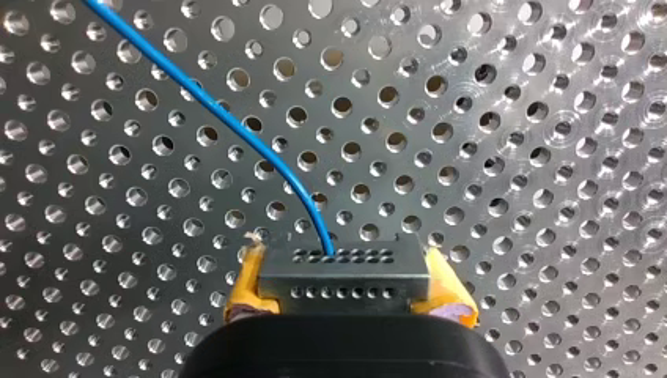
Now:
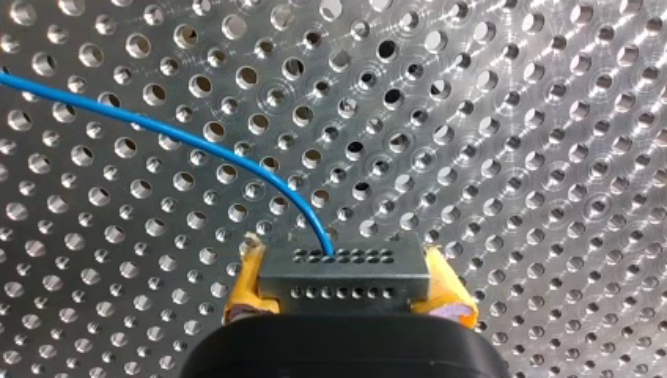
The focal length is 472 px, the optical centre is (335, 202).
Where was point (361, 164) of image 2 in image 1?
[636, 194]
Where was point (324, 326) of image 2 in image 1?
on the gripper
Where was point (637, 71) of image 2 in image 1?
out of view
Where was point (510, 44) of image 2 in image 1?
out of view
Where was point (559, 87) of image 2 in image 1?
out of view
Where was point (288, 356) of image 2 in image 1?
on the gripper
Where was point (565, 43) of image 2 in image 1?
out of view
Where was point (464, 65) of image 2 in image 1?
out of view
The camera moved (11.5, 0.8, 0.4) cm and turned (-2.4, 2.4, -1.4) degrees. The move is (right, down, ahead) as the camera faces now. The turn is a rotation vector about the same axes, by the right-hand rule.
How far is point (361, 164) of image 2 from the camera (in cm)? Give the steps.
Same point in image 1: (636, 194)
Lens distortion: small
Without the rotation = (636, 194) rotated by (2.4, -2.4, 1.4) degrees = (610, 182)
Disparity in x = 610 - 361 = 249 px
Pixels from centre = 610 - 335 = 275 px
Depth = (focal length * move right - pixels from centre * move ahead) / disparity = (472 * 11.5 - 275 * 0.4) / 249 = (5428 - 110) / 249 = 5318 / 249 = 21.4 cm
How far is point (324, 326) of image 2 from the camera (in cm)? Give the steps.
Same point in image 1: it moves with the camera, so can't triangulate
Estimated depth ~ 8.8 cm
